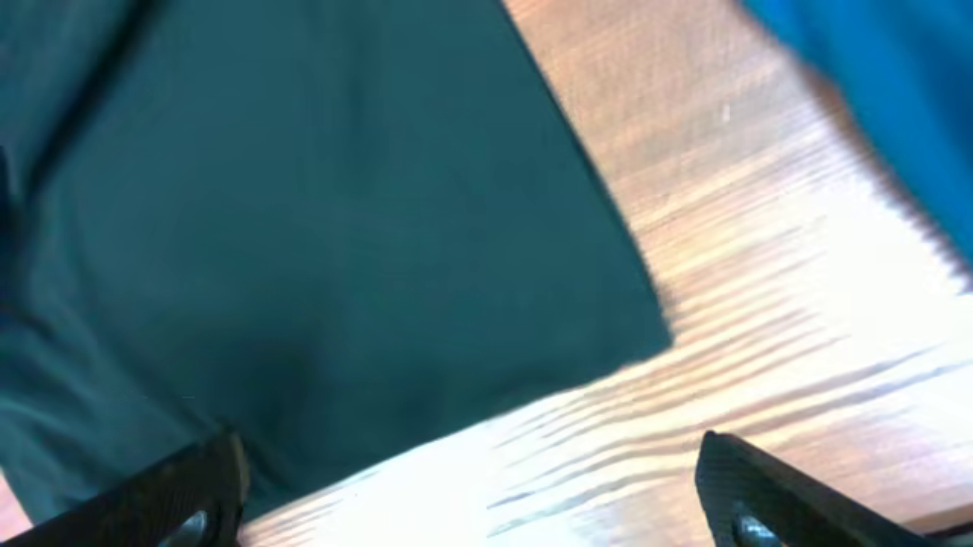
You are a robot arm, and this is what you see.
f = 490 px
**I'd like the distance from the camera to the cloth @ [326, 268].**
~0.306 m.

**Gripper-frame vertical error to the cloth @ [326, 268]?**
Down 0.054 m.

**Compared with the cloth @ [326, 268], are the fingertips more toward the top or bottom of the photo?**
Bottom.

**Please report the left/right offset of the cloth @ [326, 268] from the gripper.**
Left 0.098 m.

